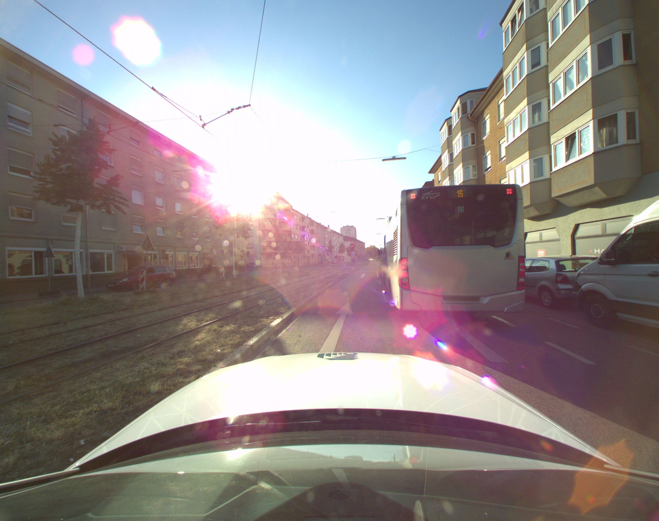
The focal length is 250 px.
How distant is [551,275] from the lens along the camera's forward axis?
22.6 ft

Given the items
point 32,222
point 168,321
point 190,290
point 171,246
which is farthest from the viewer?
point 171,246

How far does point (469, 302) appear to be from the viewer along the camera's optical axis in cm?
510

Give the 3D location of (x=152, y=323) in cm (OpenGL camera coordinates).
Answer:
(-455, -160, -617)

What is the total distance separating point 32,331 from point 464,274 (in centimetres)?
1007

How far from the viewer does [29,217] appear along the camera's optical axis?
53.7 feet

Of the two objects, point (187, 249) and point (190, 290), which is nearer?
point (190, 290)

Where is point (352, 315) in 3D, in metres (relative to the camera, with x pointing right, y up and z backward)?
(0.50, -1.53, -6.84)

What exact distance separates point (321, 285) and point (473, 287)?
29.6ft

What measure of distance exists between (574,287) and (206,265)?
3558 centimetres

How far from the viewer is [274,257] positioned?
53.4m

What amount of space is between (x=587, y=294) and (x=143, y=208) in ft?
99.9

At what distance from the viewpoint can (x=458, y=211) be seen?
5.13 metres

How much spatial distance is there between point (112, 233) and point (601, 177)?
30.8 meters

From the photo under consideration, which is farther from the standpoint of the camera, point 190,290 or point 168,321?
point 190,290

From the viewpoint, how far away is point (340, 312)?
23.8 feet

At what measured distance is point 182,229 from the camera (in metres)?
28.5

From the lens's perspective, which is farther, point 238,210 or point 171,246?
point 171,246

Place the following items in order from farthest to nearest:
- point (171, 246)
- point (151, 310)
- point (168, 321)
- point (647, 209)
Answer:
1. point (171, 246)
2. point (151, 310)
3. point (168, 321)
4. point (647, 209)

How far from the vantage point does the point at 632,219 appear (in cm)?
444

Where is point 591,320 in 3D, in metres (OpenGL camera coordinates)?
(5.57, -1.32, -5.34)

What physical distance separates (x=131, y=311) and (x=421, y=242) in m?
9.35

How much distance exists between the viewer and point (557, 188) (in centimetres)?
1104
